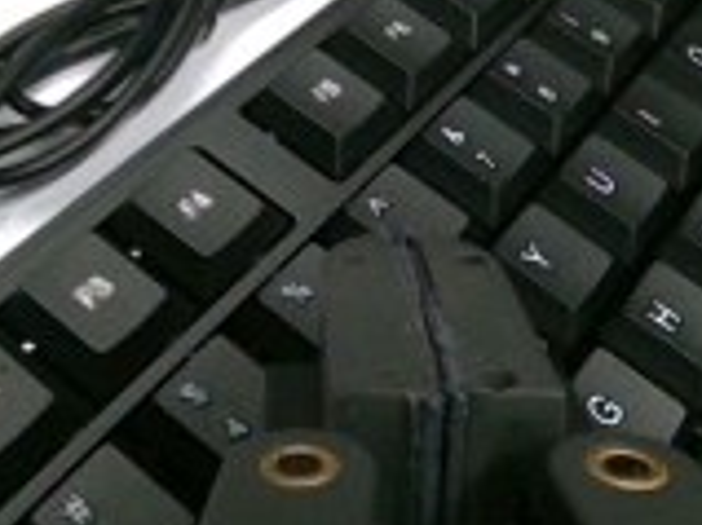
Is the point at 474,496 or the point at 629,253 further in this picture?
the point at 629,253

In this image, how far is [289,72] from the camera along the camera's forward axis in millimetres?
144

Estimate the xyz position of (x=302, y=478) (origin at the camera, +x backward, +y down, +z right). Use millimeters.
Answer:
(-69, 16, -4)

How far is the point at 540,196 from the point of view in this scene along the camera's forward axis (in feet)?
0.47

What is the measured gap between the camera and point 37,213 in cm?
14.8

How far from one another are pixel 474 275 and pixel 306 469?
3.3 centimetres

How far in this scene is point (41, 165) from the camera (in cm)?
14.5

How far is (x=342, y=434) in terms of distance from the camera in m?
0.07

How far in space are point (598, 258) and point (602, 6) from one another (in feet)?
0.17

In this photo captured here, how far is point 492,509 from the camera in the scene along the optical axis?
0.08 metres

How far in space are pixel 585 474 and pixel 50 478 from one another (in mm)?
63

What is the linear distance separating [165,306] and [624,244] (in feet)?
0.22

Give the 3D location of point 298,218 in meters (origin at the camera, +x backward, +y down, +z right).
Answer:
(-0.134, -0.006, -0.008)

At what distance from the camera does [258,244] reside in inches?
5.07

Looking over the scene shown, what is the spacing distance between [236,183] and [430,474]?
0.07m

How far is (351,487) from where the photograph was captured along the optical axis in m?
0.07

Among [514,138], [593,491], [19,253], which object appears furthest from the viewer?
[514,138]

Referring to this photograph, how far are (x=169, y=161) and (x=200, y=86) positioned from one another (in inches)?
1.57

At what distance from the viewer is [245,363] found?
0.12 meters

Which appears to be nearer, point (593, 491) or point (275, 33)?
point (593, 491)

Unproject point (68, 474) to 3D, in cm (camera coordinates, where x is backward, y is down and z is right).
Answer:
(-10.8, 2.4, -3.2)

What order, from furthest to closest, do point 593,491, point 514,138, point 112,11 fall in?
point 112,11, point 514,138, point 593,491
